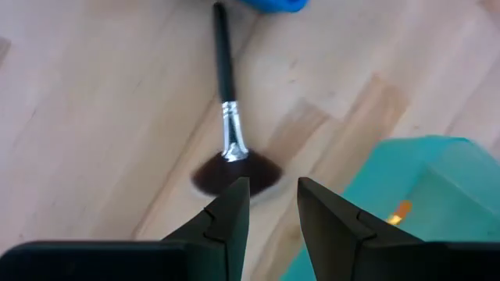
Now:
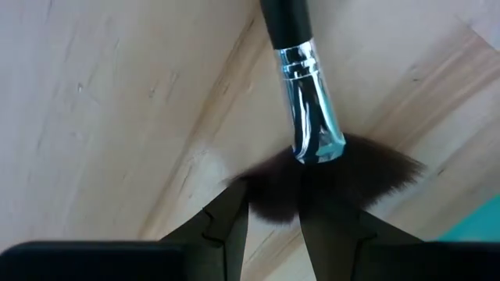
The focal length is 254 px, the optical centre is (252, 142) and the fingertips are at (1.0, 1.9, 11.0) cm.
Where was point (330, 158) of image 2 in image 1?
[238, 158]
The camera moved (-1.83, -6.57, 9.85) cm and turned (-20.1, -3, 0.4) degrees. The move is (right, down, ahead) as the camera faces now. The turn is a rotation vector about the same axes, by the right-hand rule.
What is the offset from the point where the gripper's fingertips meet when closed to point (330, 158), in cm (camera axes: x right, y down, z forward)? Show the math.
Same point in image 1: (238, 158)
Lens distortion: small
With the camera's turn undone = (238, 158) rotated by (20.1, 3, -0.4) degrees = (251, 67)
Disparity in y = 67 - 158 = -91 px
Pixels from centre = 67 - 142 = -75 px
Depth = (focal length · move down - pixels from centre · move ahead) / disparity = (254 · (-6.57) - (-75) · 9.85) / (-91) = (-1668.78 - (-738.75)) / (-91) = -930.03 / (-91) = 10.2 cm
Right of the camera = (x - centre x) · depth / focal length = (330 - 252) · 10.2 / 254 = 3.1 cm
Down from the camera = (y - centre y) · depth / focal length = (158 - 142) · 10.2 / 254 = 0.6 cm
From the fingertips = (right, down, depth) - fingertips = (3.1, 0.6, 10.2) - (1.0, 1.9, 11.0) = (2.1, -1.3, -0.8) cm
Between the fingers? maybe
